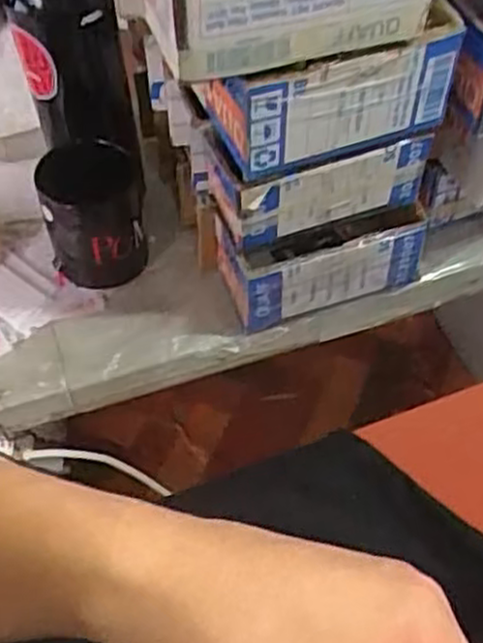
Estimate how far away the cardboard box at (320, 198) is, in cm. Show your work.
Opposite edges: (208, 191), (419, 191)
True span ≈ 15.6 cm
Apparent span = 419 − 208 = 211 px
Focal length ≈ 770 px
Distance from the camera = focal length × true span ÷ apparent span = 770 × 15.6 ÷ 211 = 56.9 cm
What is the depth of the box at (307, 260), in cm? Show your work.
Opposite edges: (218, 268), (421, 256)
True span ≈ 16.7 cm
Apparent span = √((421 − 218)² + (268 − 256)²) = 203 px
Distance from the camera = focal length × true span ÷ apparent span = 770 × 16.7 ÷ 203 = 63.3 cm
